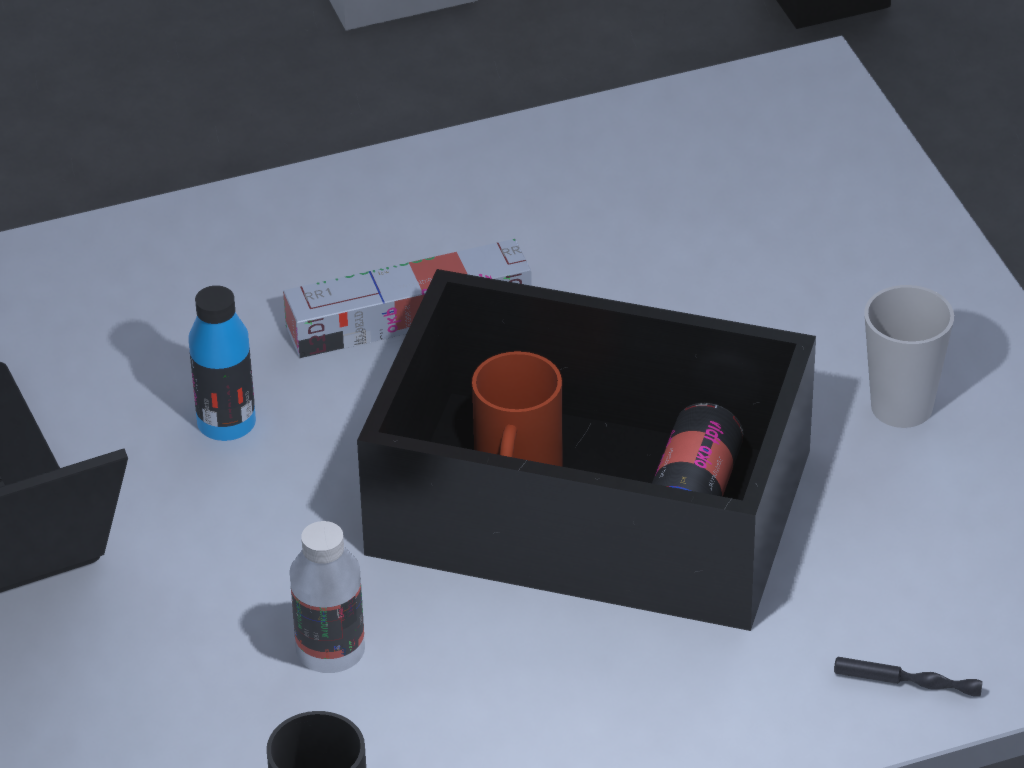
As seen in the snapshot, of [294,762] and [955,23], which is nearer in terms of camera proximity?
[294,762]

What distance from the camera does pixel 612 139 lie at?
10.002ft

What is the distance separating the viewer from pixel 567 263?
9.608ft

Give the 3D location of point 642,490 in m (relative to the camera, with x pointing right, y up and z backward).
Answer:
(0.094, -0.077, -2.557)

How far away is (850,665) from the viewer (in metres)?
2.574

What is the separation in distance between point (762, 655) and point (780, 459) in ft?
0.474

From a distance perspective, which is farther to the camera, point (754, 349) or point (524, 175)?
point (524, 175)

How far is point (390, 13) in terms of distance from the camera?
4.369 meters

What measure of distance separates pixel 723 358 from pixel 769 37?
5.571ft

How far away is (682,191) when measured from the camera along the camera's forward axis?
2995mm

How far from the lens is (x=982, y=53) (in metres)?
4.313

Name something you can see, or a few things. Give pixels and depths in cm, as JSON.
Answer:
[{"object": "bottle", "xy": [221, 367], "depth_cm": 272.5}]

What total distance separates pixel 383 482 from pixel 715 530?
0.829ft

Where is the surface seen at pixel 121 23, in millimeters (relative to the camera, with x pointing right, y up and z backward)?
(-483, 446, -4386)

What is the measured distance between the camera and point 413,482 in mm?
2613

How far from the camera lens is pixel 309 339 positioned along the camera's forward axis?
2.836m

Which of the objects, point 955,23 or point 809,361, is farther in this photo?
point 955,23

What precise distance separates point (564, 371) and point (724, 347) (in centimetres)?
13.8
